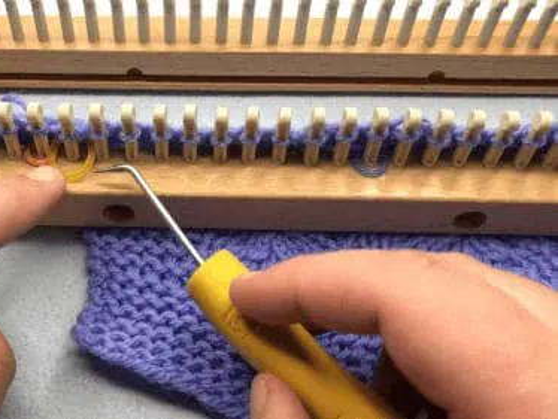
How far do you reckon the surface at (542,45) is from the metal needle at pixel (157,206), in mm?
139
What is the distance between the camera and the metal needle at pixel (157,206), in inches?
16.8
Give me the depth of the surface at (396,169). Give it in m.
0.438
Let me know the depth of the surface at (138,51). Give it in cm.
46.2
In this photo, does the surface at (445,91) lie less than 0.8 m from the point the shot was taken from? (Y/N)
Y
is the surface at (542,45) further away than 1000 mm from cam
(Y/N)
N
